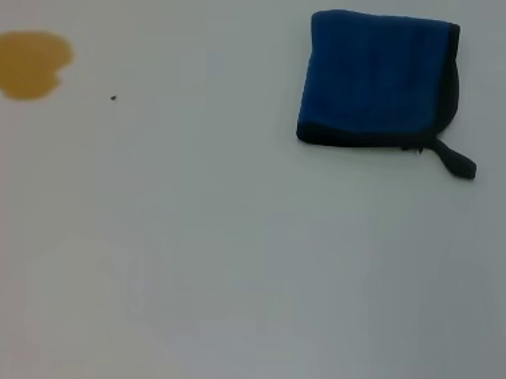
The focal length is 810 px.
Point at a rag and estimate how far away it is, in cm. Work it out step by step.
Pixel: (376, 77)
Endpoints: (305, 80), (458, 101)
Size in pixels = sqrt((458 - 305)^2 + (101 - 80)^2) = 154 px
Actual size: about 10.9 cm
Depth = focal length * actual size / size in pixels = 810 * 10.9 / 154 = 57.3 cm
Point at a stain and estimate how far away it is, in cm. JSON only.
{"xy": [15, 64], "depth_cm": 59.9}
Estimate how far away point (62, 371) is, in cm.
47.9
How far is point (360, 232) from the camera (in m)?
0.527
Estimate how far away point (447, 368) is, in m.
0.480
